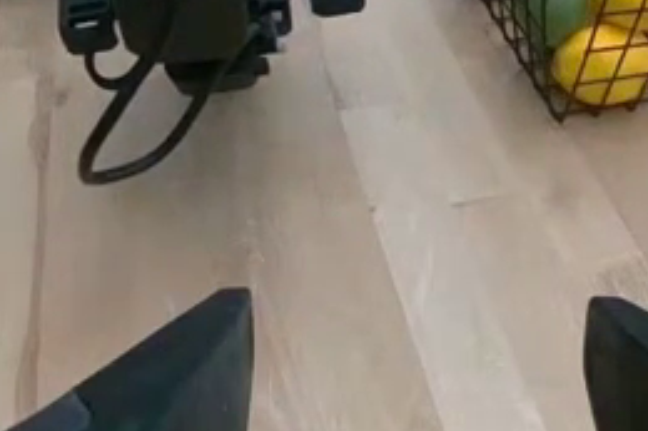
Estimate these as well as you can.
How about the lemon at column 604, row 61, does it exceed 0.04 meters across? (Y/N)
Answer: Y.
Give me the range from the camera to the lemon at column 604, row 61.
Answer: 506 millimeters.
